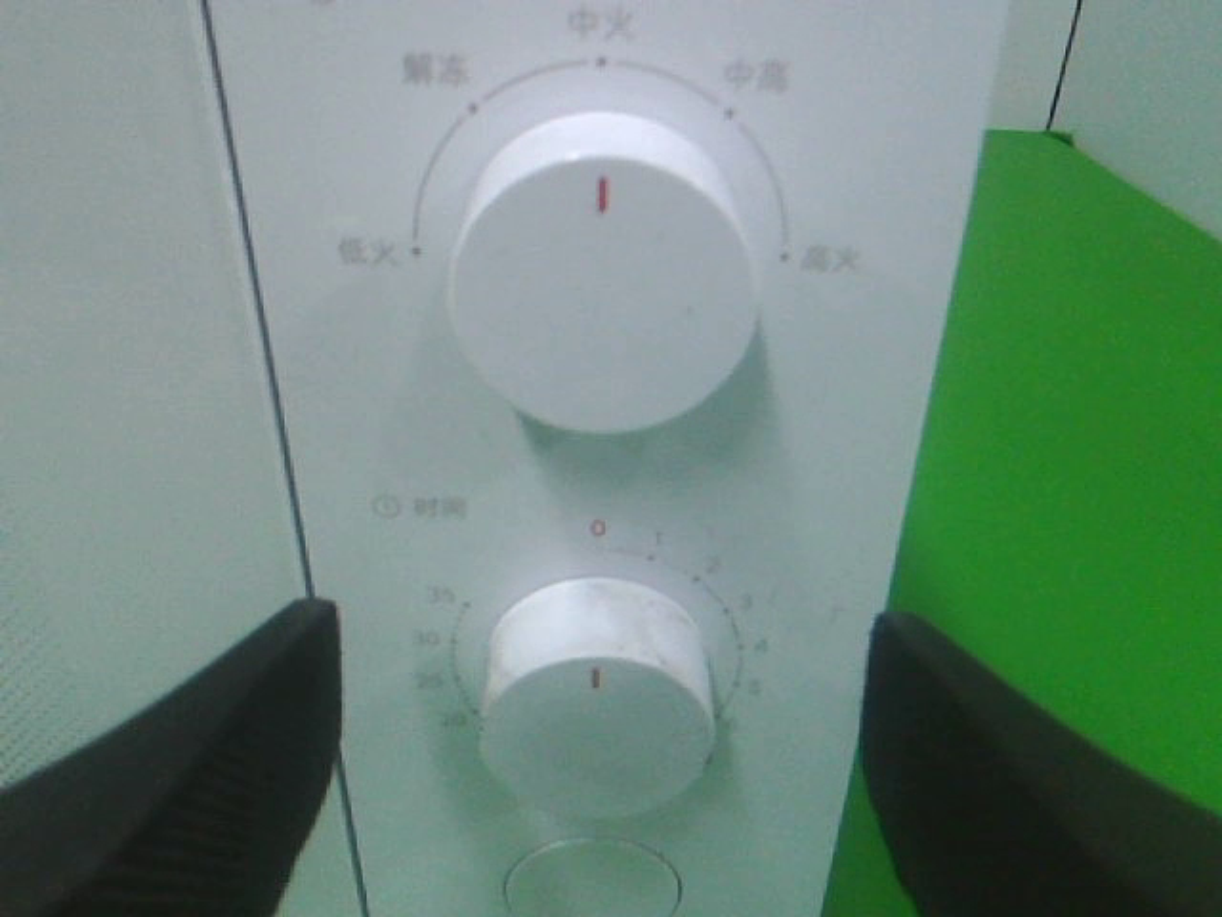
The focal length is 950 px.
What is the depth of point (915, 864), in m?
0.105
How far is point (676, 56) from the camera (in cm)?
11.3
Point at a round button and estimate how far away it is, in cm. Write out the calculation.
Location: (592, 883)
Endpoints: (508, 876), (676, 876)
Size in the image = 676 - 508 = 168 px
True size ~ 3.3 cm
Depth = focal length * true size / size in the image = 950 * 3.3 / 168 = 18.7 cm
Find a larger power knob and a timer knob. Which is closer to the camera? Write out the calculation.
Larger power knob: pixel (600, 266), depth ~ 10.8 cm
Timer knob: pixel (596, 698), depth ~ 14.2 cm
Depths: 10.8 < 14.2
Closer to the camera: larger power knob
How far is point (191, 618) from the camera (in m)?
0.152
